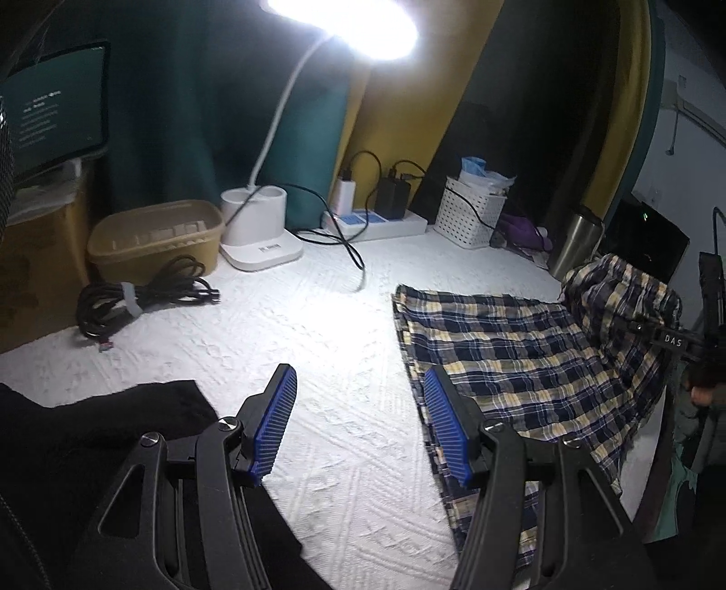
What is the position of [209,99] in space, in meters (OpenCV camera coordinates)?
(-0.176, -0.233, 0.225)

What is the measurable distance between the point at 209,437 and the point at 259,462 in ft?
0.056

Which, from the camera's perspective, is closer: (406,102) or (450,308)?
(450,308)

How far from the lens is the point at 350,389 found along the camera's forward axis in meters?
0.213

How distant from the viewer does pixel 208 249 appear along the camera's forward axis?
26.3cm

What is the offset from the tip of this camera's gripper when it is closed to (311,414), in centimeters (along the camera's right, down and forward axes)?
(-3.6, 4.8, 5.7)

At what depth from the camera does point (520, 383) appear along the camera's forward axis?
0.235m

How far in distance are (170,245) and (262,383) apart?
164mm

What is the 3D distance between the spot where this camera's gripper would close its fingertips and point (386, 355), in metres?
0.125

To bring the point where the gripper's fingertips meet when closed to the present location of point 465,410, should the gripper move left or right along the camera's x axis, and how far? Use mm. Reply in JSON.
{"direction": "right", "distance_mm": 35}

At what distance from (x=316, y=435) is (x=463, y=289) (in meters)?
0.289

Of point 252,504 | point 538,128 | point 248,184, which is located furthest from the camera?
point 538,128

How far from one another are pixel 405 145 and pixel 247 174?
26.1 centimetres

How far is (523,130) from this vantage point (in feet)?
1.825

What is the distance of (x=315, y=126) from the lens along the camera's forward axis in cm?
28.3

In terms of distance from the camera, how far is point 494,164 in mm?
559

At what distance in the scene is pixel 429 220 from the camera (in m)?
0.541

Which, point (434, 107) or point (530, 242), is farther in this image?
point (530, 242)

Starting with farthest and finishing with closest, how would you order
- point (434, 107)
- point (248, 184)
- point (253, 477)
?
point (434, 107), point (248, 184), point (253, 477)

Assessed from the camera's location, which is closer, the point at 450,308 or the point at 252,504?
the point at 252,504

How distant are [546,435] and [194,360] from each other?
31.1cm

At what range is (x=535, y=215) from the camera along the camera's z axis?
761 mm

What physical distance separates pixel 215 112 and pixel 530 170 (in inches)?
31.70

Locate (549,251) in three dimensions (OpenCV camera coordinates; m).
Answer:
(0.467, -0.119, 0.569)

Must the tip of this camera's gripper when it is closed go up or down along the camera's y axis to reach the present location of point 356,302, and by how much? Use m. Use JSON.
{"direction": "up", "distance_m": 0.032}

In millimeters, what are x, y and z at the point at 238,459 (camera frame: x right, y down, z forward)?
(-34, 45, 63)

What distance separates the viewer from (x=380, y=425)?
0.633 ft
